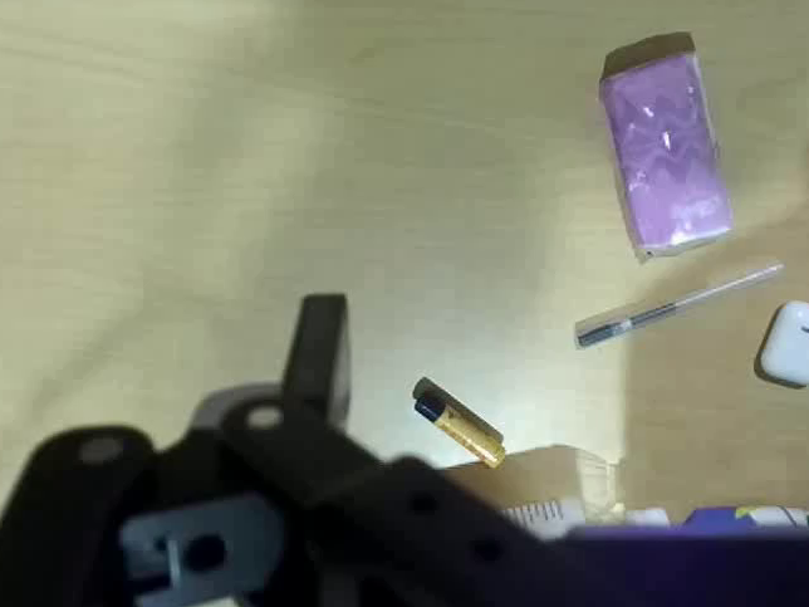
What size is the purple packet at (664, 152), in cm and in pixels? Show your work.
Real size ~ 11.4 cm
Edges: (645, 63), (685, 247)
Apparent size = sqrt((685 - 645)**2 + (247 - 63)**2) = 188 px
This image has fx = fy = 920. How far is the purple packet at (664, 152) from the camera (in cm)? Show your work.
Distance = focal length * real size / apparent size = 920 * 11.4 / 188 = 55.8 cm
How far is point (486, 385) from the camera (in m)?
0.607
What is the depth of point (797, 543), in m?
0.097
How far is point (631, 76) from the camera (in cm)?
53.8
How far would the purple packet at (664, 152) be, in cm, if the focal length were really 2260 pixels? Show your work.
Distance = focal length * real size / apparent size = 2260 * 11.4 / 188 = 137.0 cm
